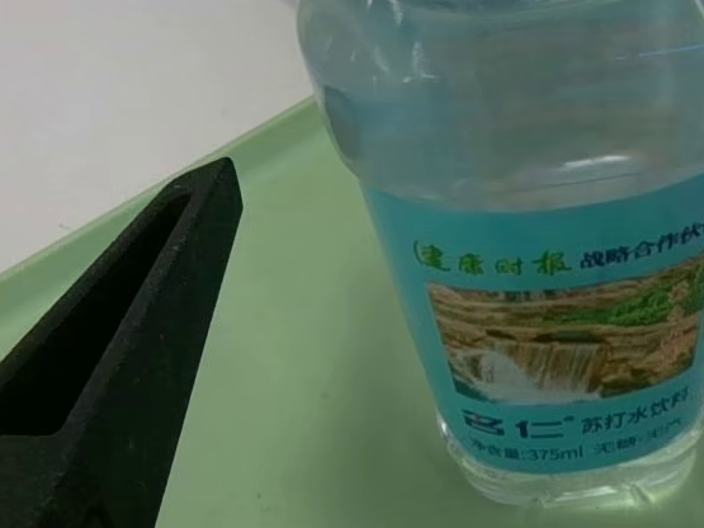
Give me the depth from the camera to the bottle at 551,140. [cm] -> Close to 8.8 cm.
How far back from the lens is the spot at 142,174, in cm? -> About 28.0 cm.
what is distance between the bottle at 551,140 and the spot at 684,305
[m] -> I get 0.042 m.
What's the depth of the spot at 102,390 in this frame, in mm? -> Roughly 83 mm.
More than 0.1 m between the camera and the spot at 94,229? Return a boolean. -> True
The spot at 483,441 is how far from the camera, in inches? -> Estimated at 6.0 in.
